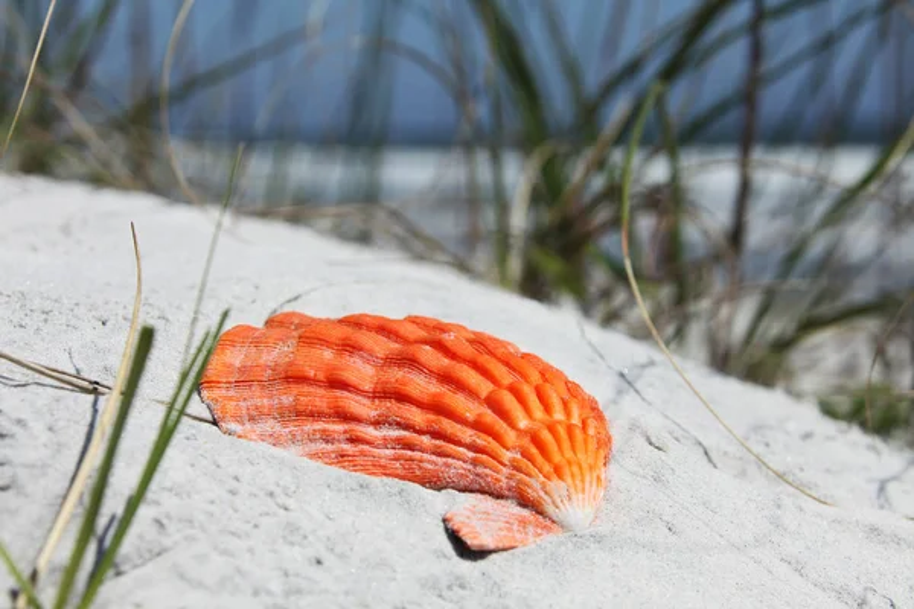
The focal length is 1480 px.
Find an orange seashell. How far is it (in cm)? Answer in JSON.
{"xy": [422, 416], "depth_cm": 27.1}
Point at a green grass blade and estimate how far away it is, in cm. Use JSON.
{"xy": [212, 250], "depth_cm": 26.0}
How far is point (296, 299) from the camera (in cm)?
32.9
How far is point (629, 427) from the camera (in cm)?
30.2
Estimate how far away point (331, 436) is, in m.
0.269
